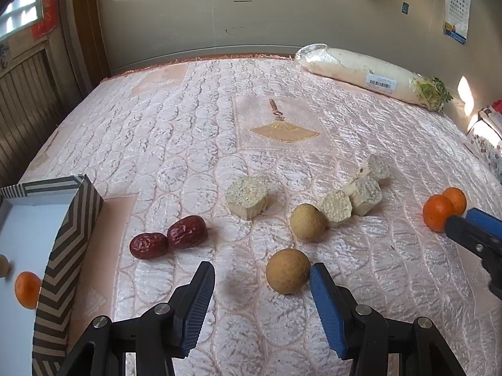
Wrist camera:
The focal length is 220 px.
width across the small brown fruit at pixel <288, 266> (millimeters): 27
farther from viewpoint the plastic-wrapped white radish at pixel <367, 72> vs the small brown fruit at pixel <288, 266>: plastic-wrapped white radish
point-to-point distance the plastic-wrapped white radish at pixel <367, 72>–the small brown fruit at pixel <288, 266> (millimeters): 379
